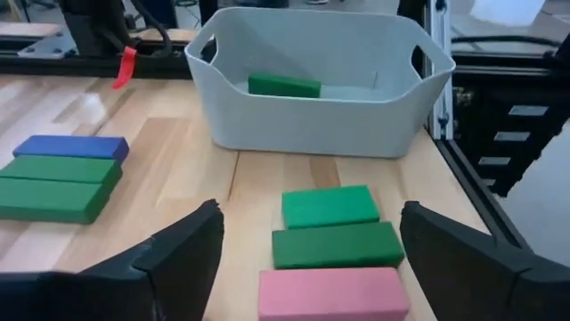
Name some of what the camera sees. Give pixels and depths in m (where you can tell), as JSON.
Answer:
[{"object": "pink block", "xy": [334, 292], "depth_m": 0.147}, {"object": "grey bin", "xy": [312, 99]}]

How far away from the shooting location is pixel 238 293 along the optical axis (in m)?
0.16

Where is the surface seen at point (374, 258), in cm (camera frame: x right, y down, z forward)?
(4.9, 5.4, 16.4)

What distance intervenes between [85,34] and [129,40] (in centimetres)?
4.8

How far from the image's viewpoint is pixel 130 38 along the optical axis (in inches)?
14.02

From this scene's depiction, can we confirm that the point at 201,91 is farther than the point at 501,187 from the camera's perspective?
No

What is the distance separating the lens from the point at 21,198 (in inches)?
7.29

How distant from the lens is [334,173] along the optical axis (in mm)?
233

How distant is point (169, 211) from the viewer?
0.649ft

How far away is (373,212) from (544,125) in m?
0.35

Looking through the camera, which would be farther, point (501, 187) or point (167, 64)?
point (501, 187)

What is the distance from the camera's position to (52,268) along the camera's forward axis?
6.46 inches

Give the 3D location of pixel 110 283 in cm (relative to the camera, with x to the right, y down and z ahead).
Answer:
(-2.9, 2.0, 4.7)

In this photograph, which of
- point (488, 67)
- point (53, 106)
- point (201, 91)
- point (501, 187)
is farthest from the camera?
point (501, 187)

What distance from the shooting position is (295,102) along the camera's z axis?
0.21m

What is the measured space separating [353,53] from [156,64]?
226 mm

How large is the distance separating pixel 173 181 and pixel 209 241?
14.7cm

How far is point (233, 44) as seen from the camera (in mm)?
301
